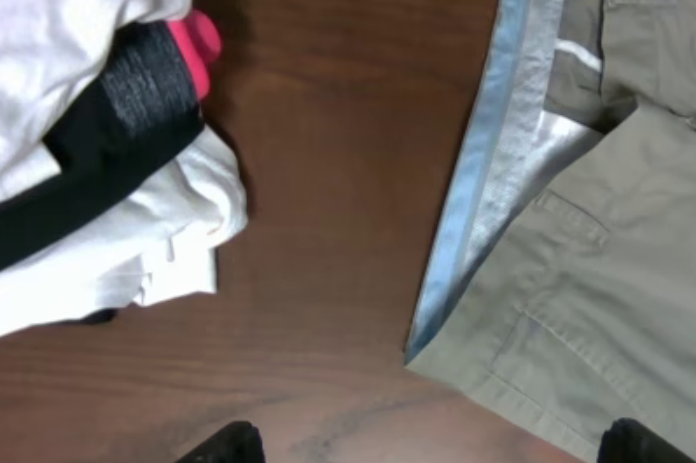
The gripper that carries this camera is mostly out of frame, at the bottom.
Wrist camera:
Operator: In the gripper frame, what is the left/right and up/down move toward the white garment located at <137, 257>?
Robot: To center the white garment located at <137, 257> on the tool axis, the gripper moves 0.15 metres to the left and 0.06 metres down.
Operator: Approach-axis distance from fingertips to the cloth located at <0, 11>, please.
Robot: 0.16 metres forward.
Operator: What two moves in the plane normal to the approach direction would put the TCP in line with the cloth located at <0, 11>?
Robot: Approximately 0.16 metres to the left and 0.06 metres up.
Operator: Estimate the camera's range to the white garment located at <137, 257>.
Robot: Depth: 0.29 metres.
